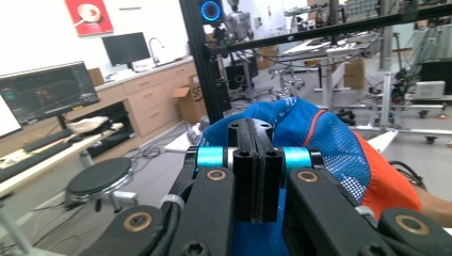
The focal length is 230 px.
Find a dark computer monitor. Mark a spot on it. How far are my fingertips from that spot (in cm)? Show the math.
Where the fingertips would meet: at (245, 143), depth ≈ 11.4 cm
Dark computer monitor: at (48, 91), depth ≈ 156.1 cm
Ahead = object depth - fingertip depth = 156.1 - 11.4 = 144.7 cm
Right of the fingertips ≈ -121.8 cm
Down from the fingertips ≈ -25.8 cm
Distance = sqrt(ahead^2 + right^2 + down^2) = sqrt(144.7^2 + (-121.8)^2 + (-25.8)^2) = 190.9 cm
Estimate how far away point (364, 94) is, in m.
2.876
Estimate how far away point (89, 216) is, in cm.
178.5
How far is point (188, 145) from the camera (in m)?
2.554
